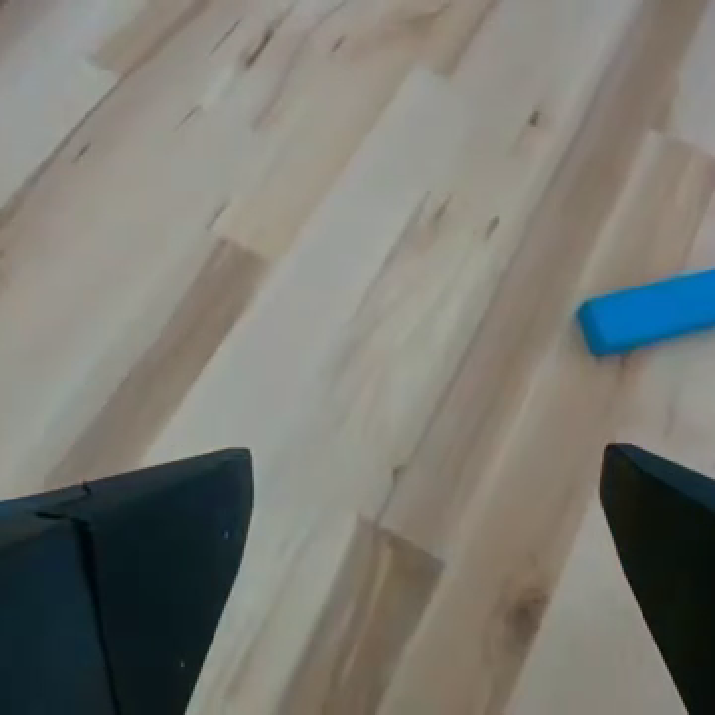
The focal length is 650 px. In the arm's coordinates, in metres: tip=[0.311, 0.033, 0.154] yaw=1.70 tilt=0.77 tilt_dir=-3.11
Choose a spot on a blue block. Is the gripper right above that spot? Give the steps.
Blue block: pixel (642, 316)
Where the gripper would land: (359, 575)
Error right in the image ≈ 0.128 m
Error up in the image ≈ 0.111 m
Image right, in the arm's axes = (cos(yaw), sin(yaw)) = (cos(1.70), sin(1.70)) = (-0.129, 0.992)
Image up, in the arm's axes = (-sin(yaw), cos(yaw)) = (-0.992, -0.129)
Move = error right × image right + error up × image up = 0.128 × (-0.129, 0.992) + 0.111 × (-0.992, -0.129) = (-0.127, 0.113) m
Target = tip + move = (0.311, 0.033) + (-0.127, 0.113) = (0.184, 0.146) m
Length of the move = √((-0.127)² + 0.113²) = 0.170 m
Lined up (within 0.02 m)? 0.170 ≥ 0.02, so no
